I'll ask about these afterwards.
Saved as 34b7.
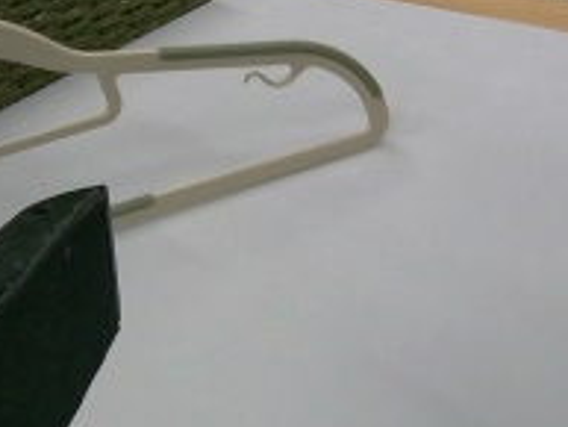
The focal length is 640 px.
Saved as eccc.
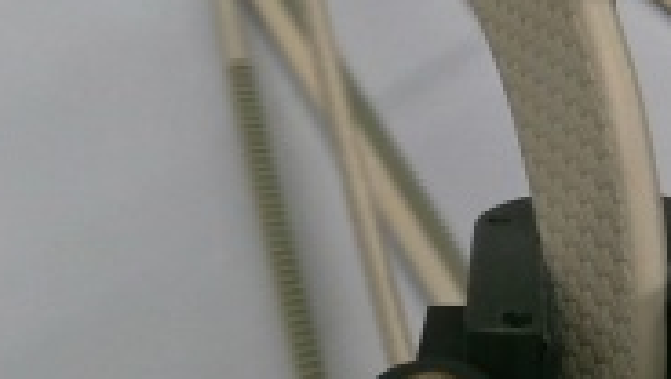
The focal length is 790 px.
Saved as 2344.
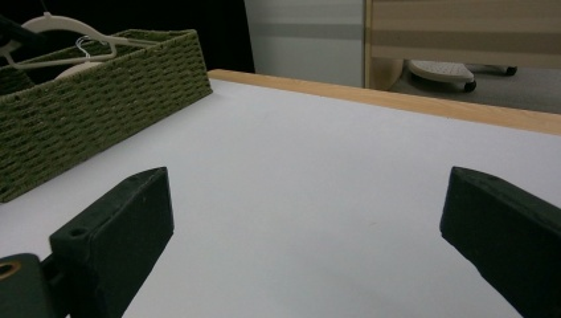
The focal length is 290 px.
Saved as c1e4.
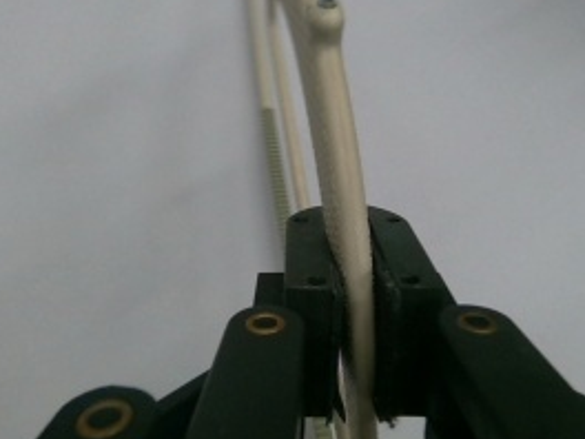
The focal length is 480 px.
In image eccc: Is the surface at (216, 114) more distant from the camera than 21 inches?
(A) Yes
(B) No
(B)
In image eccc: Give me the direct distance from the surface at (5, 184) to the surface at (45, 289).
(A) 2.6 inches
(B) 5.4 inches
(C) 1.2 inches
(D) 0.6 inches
(C)
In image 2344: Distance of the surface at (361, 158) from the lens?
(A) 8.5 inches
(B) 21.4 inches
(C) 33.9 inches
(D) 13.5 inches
(D)
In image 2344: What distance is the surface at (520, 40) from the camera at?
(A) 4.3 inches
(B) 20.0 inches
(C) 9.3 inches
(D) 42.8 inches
(D)
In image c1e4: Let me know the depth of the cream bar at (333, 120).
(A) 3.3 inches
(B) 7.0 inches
(A)
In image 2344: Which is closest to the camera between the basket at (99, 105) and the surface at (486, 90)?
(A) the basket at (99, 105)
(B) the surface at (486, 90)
(A)
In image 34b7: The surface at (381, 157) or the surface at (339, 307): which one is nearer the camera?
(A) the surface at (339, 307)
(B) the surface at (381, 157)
(A)
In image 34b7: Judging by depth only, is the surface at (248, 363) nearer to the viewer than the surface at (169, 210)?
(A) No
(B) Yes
(B)
